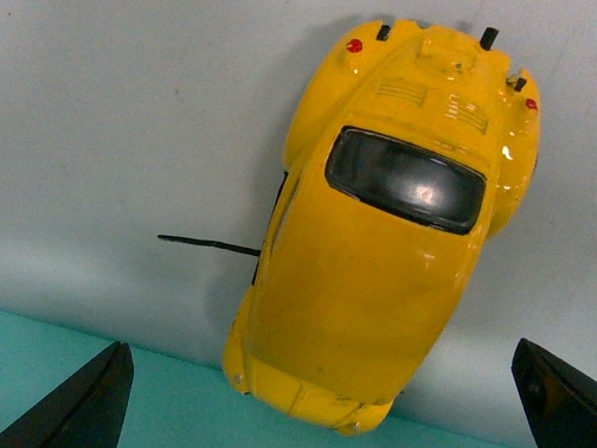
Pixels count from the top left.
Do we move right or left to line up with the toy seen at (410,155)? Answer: right
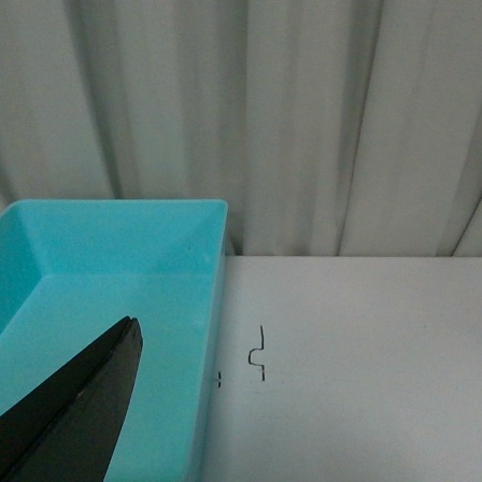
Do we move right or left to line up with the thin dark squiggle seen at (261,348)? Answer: left
